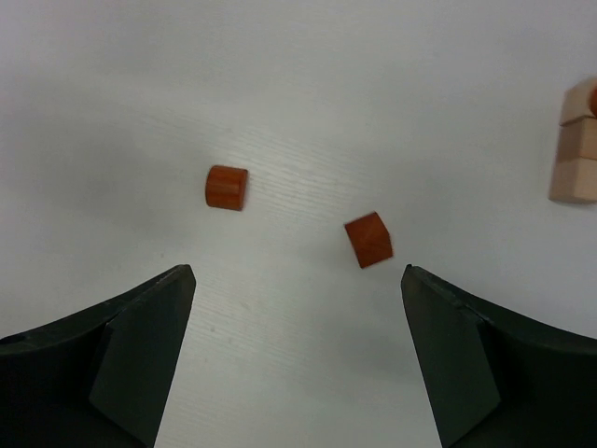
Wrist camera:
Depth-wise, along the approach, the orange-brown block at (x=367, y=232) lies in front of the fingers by 4 in.
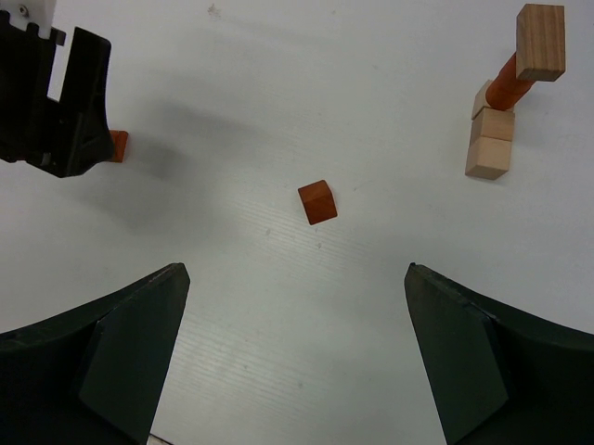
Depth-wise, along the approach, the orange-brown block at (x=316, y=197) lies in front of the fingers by 7 in.
